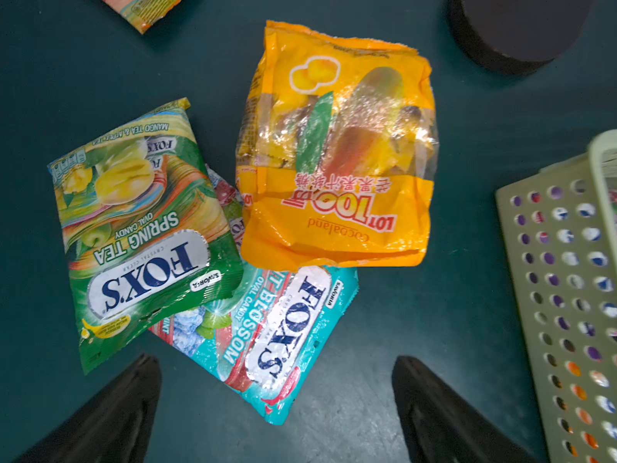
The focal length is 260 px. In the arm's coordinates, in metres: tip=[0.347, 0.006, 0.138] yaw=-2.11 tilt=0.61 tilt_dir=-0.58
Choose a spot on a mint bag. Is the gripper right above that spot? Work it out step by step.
Mint bag: pixel (271, 341)
Spot straight below the gripper: (273, 315)
Gap right in the picture ≈ -0.002 m
Gap up in the picture ≈ -0.019 m
Picture right, in the arm's axes = (cos(yaw), sin(yaw)) = (cos(-2.11), sin(-2.11)) = (-0.513, -0.858)
Picture up, in the arm's axes = (-sin(yaw), cos(yaw)) = (0.858, -0.513)
Move = gap right × picture right + gap up × picture up = -0.002 × (-0.513, -0.858) + (-0.019) × (0.858, -0.513) = (-0.015, 0.011) m
Target = tip + move = (0.347, 0.006) + (-0.015, 0.011) = (0.332, 0.017) m
Length of the move = √((-0.015)² + 0.011²) = 0.019 m
Lined up (within 0.02 m)? 0.019 < 0.02, so yes
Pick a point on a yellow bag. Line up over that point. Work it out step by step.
Yellow bag: pixel (338, 161)
Spot straight below the gripper: (273, 315)
Gap right in the picture ≈ 0.049 m
Gap up in the picture ≈ 0.107 m
Picture right, in the arm's axes = (cos(yaw), sin(yaw)) = (cos(-2.11), sin(-2.11)) = (-0.513, -0.858)
Picture up, in the arm's axes = (-sin(yaw), cos(yaw)) = (0.858, -0.513)
Move = gap right × picture right + gap up × picture up = 0.049 × (-0.513, -0.858) + 0.107 × (0.858, -0.513) = (0.067, -0.097) m
Target = tip + move = (0.347, 0.006) + (0.067, -0.097) = (0.414, -0.091) m
Length of the move = √(0.067² + (-0.097)²) = 0.118 m
Already lined up (within 0.02 m)? 0.118 ≥ 0.02, so no
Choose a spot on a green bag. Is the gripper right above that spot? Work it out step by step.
Green bag: pixel (143, 236)
Spot straight below the gripper: (273, 315)
Gap right in the picture ≈ -0.096 m
Gap up in the picture ≈ 0.056 m
Picture right, in the arm's axes = (cos(yaw), sin(yaw)) = (cos(-2.11), sin(-2.11)) = (-0.513, -0.858)
Picture up, in the arm's axes = (-sin(yaw), cos(yaw)) = (0.858, -0.513)
Move = gap right × picture right + gap up × picture up = -0.096 × (-0.513, -0.858) + 0.056 × (0.858, -0.513) = (0.097, 0.054) m
Target = tip + move = (0.347, 0.006) + (0.097, 0.054) = (0.444, 0.060) m
Length of the move = √(0.097² + 0.054²) = 0.111 m
Lined up (within 0.02 m)? 0.111 ≥ 0.02, so no
